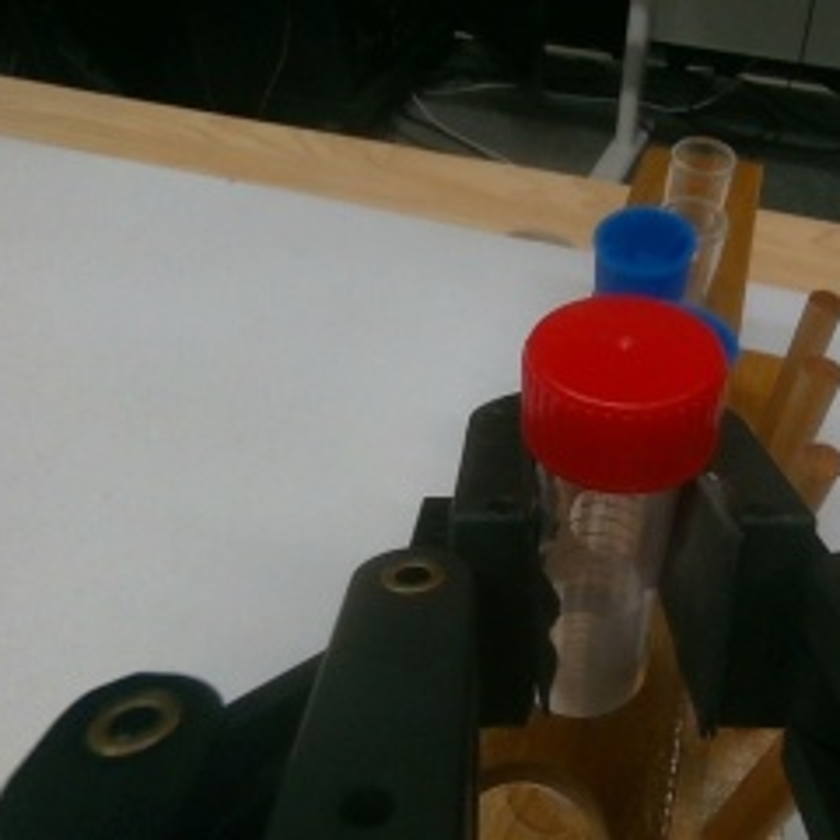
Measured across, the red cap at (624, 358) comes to 2.1 cm.
